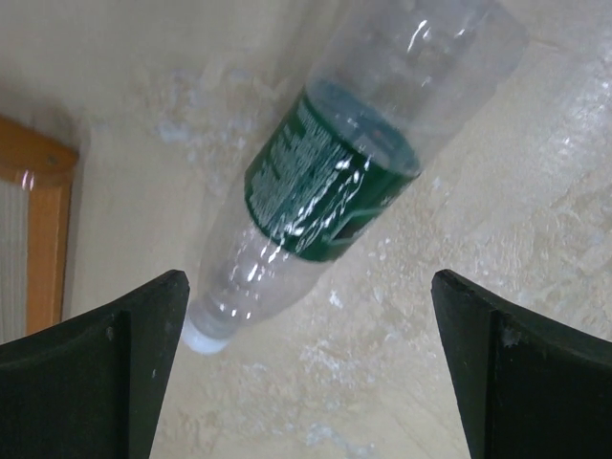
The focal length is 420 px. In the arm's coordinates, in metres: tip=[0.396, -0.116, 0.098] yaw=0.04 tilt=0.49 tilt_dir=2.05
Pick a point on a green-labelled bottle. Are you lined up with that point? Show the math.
Green-labelled bottle: at (331, 182)
Where the gripper would land: (324, 245)
Error right in the image ≈ 0.003 m
Error up in the image ≈ 0.029 m
Image right, in the arm's axes = (cos(yaw), sin(yaw)) = (cos(0.04), sin(0.04)) = (0.999, 0.040)
Image up, in the arm's axes = (-sin(yaw), cos(yaw)) = (-0.040, 0.999)
Move = error right × image right + error up × image up = 0.003 × (0.999, 0.040) + 0.029 × (-0.040, 0.999) = (0.002, 0.029) m
Goal = tip + move = (0.396, -0.116) + (0.002, 0.029) = (0.398, -0.087) m
Length of the move = √(0.002² + 0.029²) = 0.029 m
Lined up (within 0.02 m)? 0.029 ≥ 0.02, so no
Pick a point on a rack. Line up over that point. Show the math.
Rack: at (44, 182)
Where the gripper would land: (324, 245)
Error right in the image ≈ -0.162 m
Error up in the image ≈ 0.008 m
Image right, in the arm's axes = (cos(yaw), sin(yaw)) = (cos(0.04), sin(0.04)) = (0.999, 0.040)
Image up, in the arm's axes = (-sin(yaw), cos(yaw)) = (-0.040, 0.999)
Move = error right × image right + error up × image up = -0.162 × (0.999, 0.040) + 0.008 × (-0.040, 0.999) = (-0.162, 0.002) m
Goal = tip + move = (0.396, -0.116) + (-0.162, 0.002) = (0.234, -0.114) m
Length of the move = √((-0.162)² + 0.002²) = 0.162 m
Lined up before the move (within 0.02 m)? 0.162 ≥ 0.02, so no
